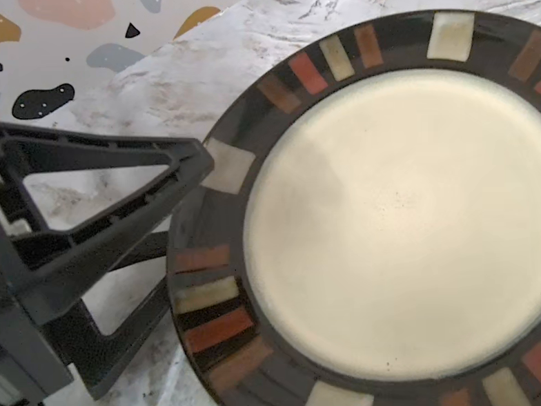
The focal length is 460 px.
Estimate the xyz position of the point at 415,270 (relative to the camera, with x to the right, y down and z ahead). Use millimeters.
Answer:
(64, 28, 195)

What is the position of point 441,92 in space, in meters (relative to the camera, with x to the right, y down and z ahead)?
(0.091, -0.054, 0.232)

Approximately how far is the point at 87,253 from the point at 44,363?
0.132 feet

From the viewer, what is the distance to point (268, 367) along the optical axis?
0.19 metres

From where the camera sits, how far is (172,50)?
1.219 ft

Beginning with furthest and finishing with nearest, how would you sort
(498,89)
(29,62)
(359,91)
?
1. (29,62)
2. (359,91)
3. (498,89)

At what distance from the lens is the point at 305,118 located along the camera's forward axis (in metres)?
0.26

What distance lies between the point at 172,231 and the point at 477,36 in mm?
181

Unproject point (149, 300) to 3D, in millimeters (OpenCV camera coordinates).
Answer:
(-50, 41, 226)

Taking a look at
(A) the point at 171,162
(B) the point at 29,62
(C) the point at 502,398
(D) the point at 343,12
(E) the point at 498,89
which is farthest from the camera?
(B) the point at 29,62

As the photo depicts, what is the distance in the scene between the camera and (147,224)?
0.17m

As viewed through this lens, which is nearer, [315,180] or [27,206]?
[27,206]

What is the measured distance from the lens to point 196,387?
220mm

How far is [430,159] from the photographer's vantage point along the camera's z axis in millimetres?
218

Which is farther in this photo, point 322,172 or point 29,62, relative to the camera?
point 29,62

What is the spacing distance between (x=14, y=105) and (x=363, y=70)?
31.7 centimetres

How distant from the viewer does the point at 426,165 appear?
21.7 centimetres

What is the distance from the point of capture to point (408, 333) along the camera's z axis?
0.596 feet

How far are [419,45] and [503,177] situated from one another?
8.9 centimetres

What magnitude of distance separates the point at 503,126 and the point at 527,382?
117 mm

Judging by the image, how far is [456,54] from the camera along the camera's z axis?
0.24 metres

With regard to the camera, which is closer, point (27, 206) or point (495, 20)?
point (27, 206)

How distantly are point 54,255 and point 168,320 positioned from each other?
0.10 metres
